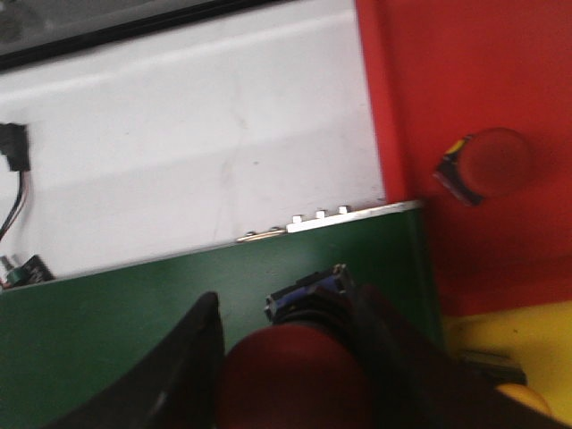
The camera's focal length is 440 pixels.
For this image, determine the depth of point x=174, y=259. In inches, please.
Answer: 10.6 inches
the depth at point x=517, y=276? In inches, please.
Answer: 11.2 inches
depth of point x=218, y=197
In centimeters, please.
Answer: 34.0 centimeters
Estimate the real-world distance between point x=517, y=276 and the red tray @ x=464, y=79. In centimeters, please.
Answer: 13.8 centimeters
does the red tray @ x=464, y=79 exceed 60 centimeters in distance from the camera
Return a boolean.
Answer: false
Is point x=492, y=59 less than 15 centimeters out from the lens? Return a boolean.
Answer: false
